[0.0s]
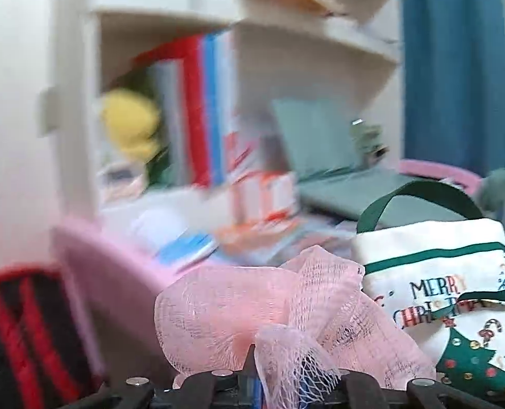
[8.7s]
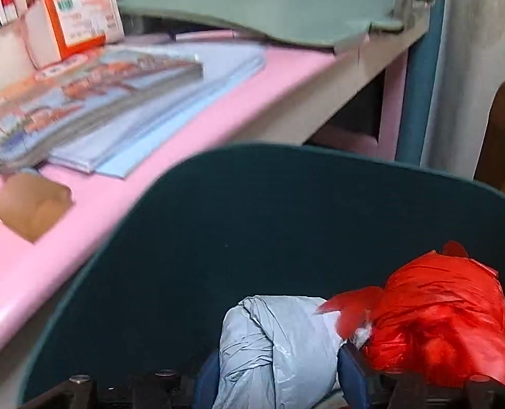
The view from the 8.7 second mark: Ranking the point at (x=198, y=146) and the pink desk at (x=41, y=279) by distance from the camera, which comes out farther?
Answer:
The point at (x=198, y=146)
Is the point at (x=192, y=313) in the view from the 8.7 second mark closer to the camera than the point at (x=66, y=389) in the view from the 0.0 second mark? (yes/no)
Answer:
Yes
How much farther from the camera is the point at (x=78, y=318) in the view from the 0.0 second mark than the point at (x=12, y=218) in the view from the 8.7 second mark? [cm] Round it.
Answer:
51 cm
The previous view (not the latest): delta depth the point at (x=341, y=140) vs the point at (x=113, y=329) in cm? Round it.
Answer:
32 cm
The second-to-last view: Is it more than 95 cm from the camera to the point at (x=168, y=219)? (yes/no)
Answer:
No
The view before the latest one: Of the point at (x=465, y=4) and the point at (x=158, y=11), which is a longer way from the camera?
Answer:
The point at (x=465, y=4)
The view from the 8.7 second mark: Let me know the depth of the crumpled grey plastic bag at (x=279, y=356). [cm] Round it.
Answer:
13 cm
